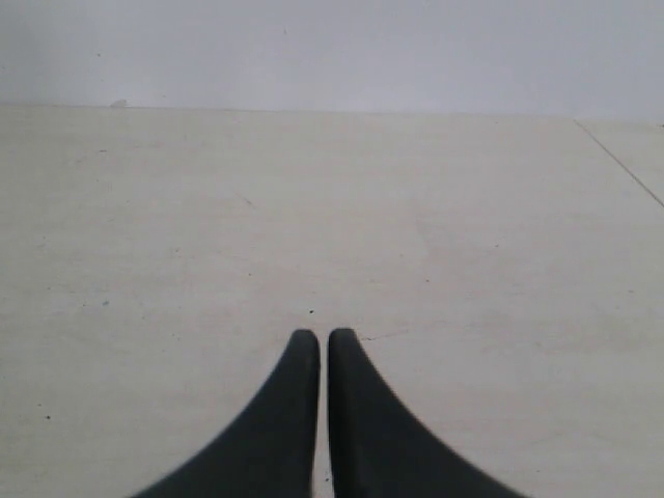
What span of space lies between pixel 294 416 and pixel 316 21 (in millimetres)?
589

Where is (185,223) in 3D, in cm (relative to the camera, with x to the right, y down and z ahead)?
(-13.0, -0.4, 45.7)

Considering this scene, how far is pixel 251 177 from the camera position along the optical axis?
52.9cm

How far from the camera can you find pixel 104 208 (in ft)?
1.548

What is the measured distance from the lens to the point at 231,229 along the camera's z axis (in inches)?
17.83

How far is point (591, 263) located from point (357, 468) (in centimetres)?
42.8

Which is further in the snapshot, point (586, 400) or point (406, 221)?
point (406, 221)

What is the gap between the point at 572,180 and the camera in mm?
553

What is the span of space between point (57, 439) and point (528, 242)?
38.2 cm

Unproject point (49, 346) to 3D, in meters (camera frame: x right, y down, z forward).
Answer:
(-0.184, 0.078, 0.338)

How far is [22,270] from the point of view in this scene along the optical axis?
0.398m

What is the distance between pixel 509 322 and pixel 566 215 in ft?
0.574

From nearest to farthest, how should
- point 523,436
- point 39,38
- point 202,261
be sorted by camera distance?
point 523,436 < point 202,261 < point 39,38

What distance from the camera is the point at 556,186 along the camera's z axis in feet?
1.768

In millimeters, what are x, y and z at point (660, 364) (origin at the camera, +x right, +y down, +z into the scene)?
(221, 92, 346)

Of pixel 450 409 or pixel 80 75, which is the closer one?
pixel 450 409

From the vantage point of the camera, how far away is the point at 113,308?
368 millimetres

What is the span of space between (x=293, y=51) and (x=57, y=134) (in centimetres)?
28.9

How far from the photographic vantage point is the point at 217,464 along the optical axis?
6.6 centimetres

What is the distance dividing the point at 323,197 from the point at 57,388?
0.912 feet

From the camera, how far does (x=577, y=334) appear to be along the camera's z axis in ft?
1.198

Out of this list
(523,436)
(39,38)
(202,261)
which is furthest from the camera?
(39,38)
